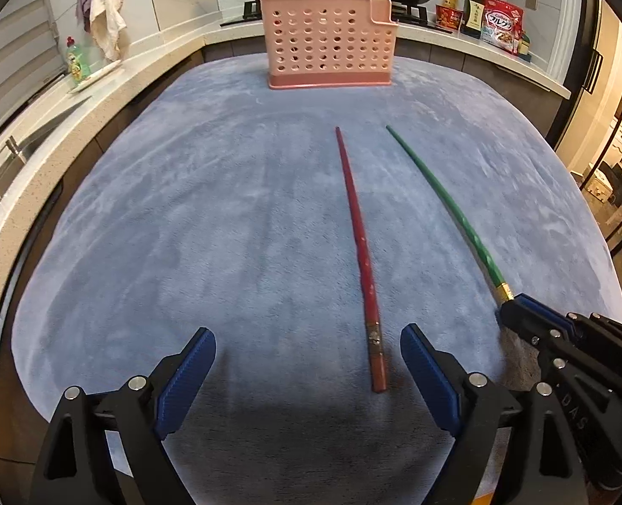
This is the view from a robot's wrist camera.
Seen from the camera, point (129, 140) lies at a depth of 10.7 in.
Measured from the camera, point (492, 143) is 10.1 in away.
From the camera, point (475, 116) is more distant than point (375, 151) by 2.4 in.
Between point (271, 62) and point (292, 178), the one more in the foreground is point (292, 178).
The camera is separated from point (181, 338) by 5.6 in.
